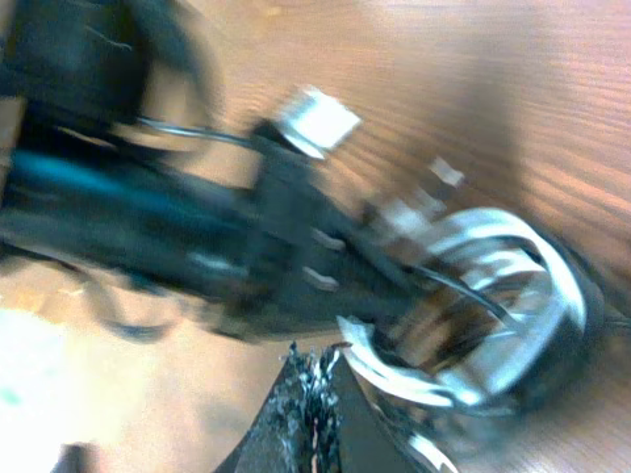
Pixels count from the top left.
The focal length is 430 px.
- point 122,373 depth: 47.5 centimeters
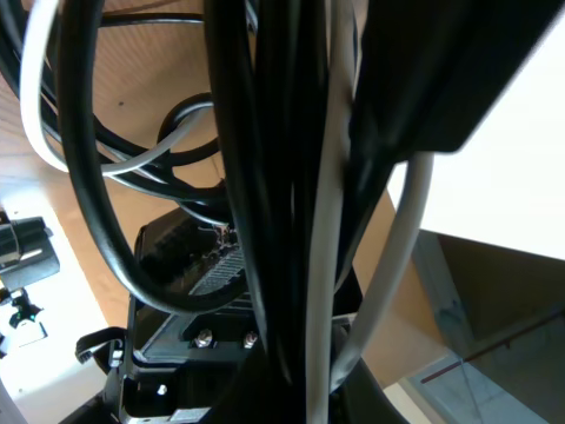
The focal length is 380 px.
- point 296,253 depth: 7.4 centimeters
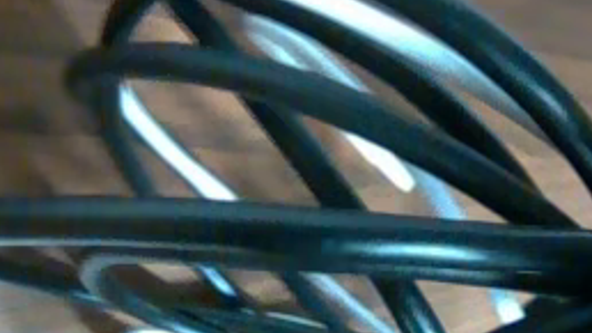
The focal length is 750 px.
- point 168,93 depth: 16.4 centimeters
